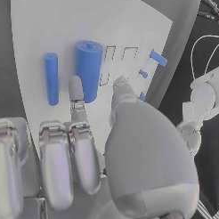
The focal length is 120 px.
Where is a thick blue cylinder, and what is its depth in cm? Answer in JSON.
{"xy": [88, 69], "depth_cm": 13.2}
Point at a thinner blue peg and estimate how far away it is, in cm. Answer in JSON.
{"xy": [51, 78], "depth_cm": 12.0}
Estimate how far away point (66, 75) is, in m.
0.149
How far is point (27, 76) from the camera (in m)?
0.111
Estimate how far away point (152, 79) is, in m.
0.421
